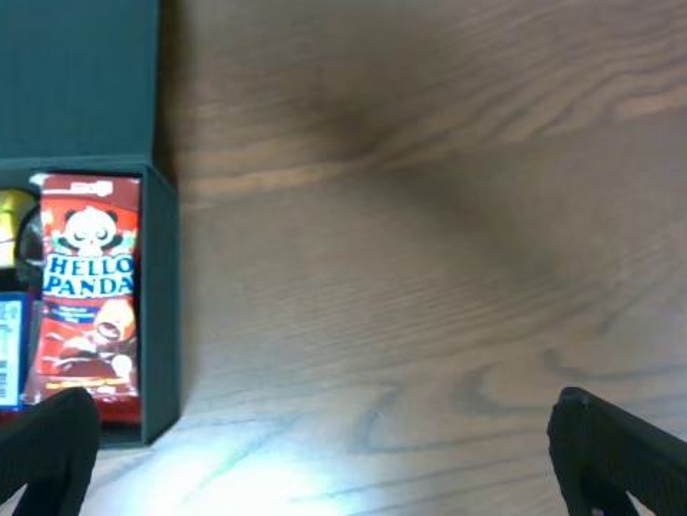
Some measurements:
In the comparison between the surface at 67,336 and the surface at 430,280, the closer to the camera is the surface at 67,336.
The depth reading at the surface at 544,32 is 0.439 m.
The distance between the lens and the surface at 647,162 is 0.430 m.
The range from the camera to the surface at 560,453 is 0.095 m.
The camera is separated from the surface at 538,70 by 0.432 m.
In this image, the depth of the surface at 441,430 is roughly 0.377 m.
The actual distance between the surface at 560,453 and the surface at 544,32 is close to 0.449 m.
